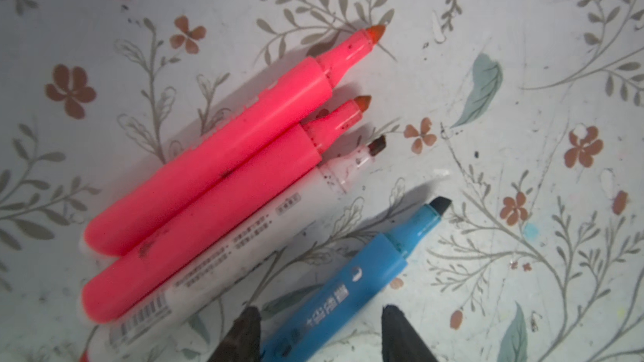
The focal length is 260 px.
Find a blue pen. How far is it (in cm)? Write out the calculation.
Pixel: (360, 284)
Endpoints: (330, 280), (359, 310)
Span in pixels = sqrt((359 - 330)^2 + (310 - 280)^2) = 42 px
Actual span: about 1.4 cm
Distance from the camera = focal length * actual span / span in pixels = 260 * 1.4 / 42 = 8.7 cm
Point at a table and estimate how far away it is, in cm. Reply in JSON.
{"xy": [535, 65], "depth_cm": 10.0}
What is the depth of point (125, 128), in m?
0.10
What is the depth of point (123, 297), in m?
0.09
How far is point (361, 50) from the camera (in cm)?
8.7
